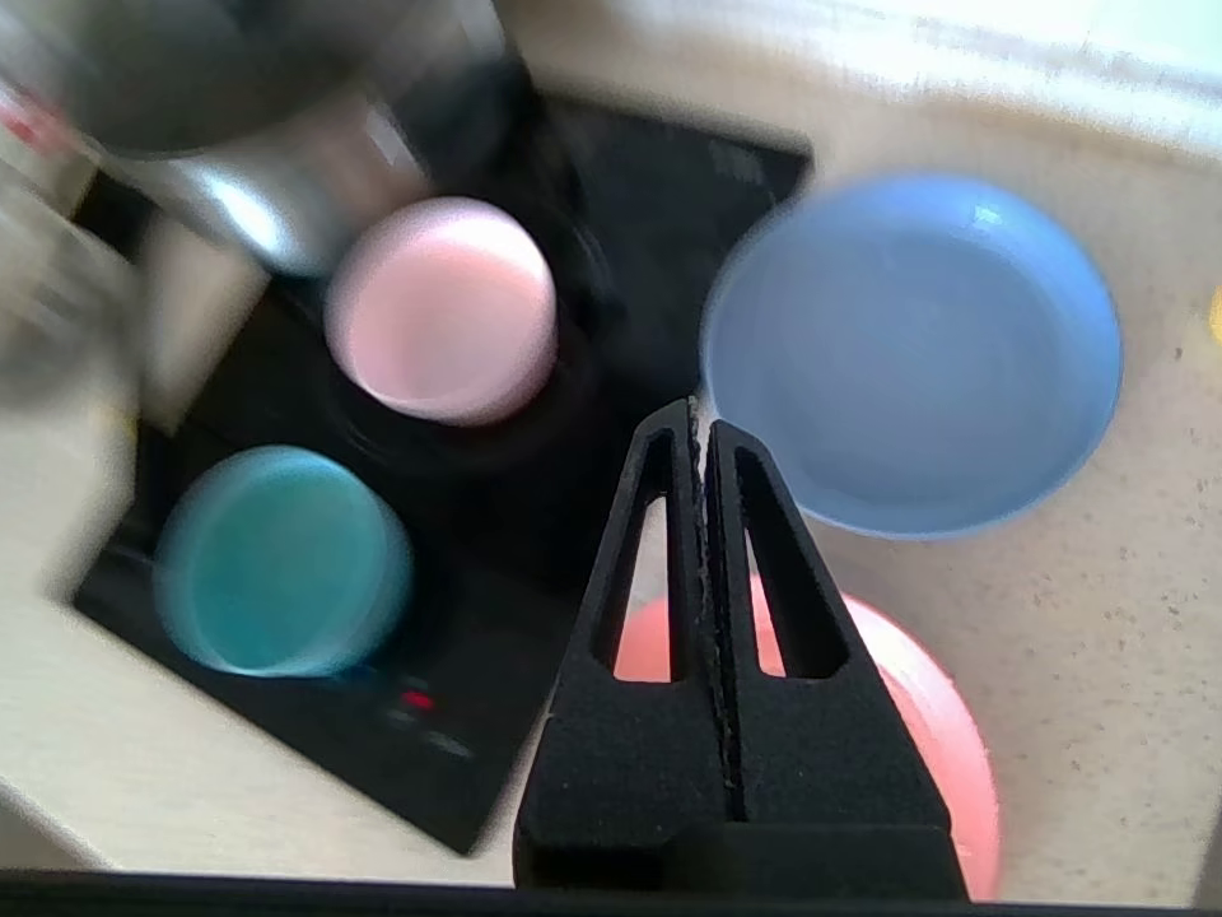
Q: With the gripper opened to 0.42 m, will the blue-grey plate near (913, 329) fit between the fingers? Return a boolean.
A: True
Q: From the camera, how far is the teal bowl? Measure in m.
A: Its depth is about 0.464 m.
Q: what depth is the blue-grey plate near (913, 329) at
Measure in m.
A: Roughly 0.453 m from the viewpoint.
